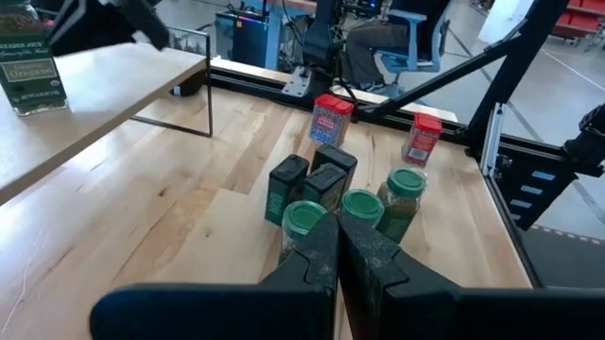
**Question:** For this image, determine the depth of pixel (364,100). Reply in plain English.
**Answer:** Pixel (364,100) sits 0.749 m from the camera.

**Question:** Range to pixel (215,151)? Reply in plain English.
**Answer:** Seen from the camera, pixel (215,151) lies at a depth of 0.531 m.

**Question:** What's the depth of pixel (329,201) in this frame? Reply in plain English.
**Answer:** The distance from the camera to pixel (329,201) comes out to 0.399 m.

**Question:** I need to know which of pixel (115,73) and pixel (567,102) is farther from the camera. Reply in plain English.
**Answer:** In terms of distance to the camera, between pixel (115,73) and pixel (567,102) the larger belongs to pixel (567,102).

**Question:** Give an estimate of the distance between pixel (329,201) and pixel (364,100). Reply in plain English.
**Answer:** The actual distance between pixel (329,201) and pixel (364,100) is close to 0.426 m.

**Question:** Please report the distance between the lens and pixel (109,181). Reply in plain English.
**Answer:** Pixel (109,181) lies at roughly 0.435 m from the camera.

